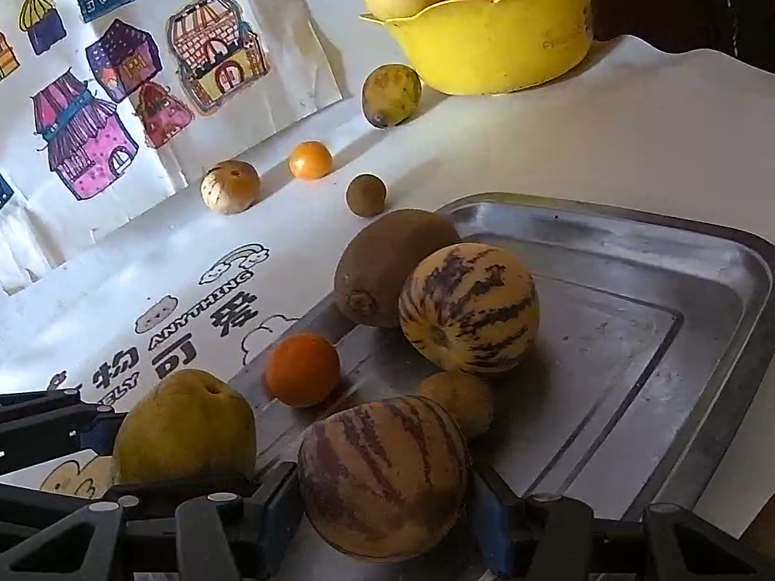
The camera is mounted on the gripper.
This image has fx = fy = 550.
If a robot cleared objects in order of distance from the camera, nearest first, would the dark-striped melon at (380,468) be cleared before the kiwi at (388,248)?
Yes.
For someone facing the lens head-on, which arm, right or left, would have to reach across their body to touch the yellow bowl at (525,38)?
Right.
